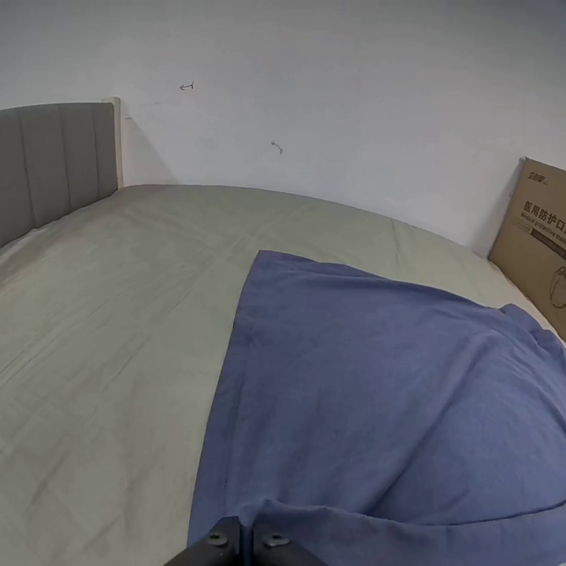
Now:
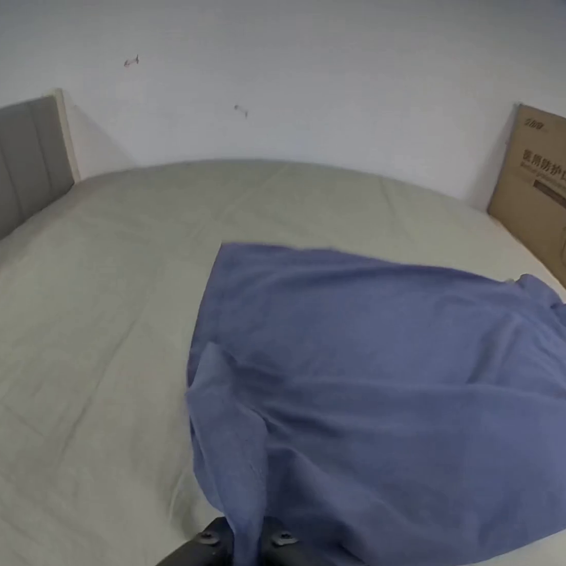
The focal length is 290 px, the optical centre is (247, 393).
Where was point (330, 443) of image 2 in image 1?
[339, 381]
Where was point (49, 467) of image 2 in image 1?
[111, 375]
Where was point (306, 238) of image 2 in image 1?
[325, 257]
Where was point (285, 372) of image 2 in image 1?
[307, 336]
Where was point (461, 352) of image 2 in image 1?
[443, 345]
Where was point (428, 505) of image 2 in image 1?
[415, 434]
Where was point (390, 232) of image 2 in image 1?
[394, 262]
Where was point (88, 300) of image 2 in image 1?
[148, 274]
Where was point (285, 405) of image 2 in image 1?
[306, 353]
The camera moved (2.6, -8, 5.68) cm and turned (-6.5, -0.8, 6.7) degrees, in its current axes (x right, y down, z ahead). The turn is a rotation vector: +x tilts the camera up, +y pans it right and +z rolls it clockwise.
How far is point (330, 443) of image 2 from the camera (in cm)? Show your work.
Same point in image 1: (339, 381)
Lens distortion: small
With the camera's turn undone = (339, 381) rotated by (6.5, 0.8, -6.7) degrees = (341, 337)
Parallax in y = 337 - 443 = -106 px
Pixels from centre = 337 - 393 = -56 px
Depth = (focal length * move down - pixels from centre * move ahead) / parallax = (290 * (-8) - (-56) * 5.68) / (-106) = (-2320 - (-318.08)) / (-106) = -2001.92 / (-106) = 18.9 cm
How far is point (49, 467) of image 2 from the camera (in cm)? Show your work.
Same point in image 1: (111, 375)
Lens distortion: too large to triangulate
Estimated depth ≈ 17.1 cm
